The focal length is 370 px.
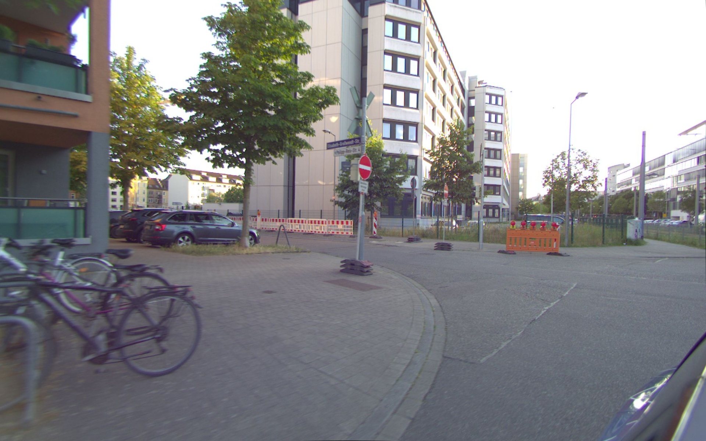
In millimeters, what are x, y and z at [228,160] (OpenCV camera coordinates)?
(-4396, -1982, 13415)

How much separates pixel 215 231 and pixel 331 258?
527 cm

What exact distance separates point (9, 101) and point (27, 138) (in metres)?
2.43

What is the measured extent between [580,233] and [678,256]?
16.6 feet

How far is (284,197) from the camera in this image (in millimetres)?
36052

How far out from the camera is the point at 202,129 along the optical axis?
464 inches

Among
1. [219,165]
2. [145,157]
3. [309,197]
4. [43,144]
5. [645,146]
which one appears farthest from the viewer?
[309,197]

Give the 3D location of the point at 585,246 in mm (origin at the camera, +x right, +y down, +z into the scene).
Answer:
(11575, 1421, 17845)

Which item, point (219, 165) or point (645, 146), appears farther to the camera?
point (645, 146)

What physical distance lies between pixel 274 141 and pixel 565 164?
17725 mm

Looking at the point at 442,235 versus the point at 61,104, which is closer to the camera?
the point at 61,104

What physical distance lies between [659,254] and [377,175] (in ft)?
57.8

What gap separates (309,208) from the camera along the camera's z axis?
34657 mm

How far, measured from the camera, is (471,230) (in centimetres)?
2454

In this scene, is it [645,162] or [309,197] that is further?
[309,197]

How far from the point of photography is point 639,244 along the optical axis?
19.3 m

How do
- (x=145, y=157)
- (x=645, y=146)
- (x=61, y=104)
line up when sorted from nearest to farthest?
(x=61, y=104) → (x=145, y=157) → (x=645, y=146)

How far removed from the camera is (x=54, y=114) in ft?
23.2

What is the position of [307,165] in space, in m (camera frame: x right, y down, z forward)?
(-3.89, -4.64, 34.75)

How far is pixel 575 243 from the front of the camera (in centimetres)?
1872

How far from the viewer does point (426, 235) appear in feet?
74.2

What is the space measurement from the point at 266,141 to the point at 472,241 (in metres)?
12.0

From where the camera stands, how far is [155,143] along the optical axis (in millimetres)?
20342
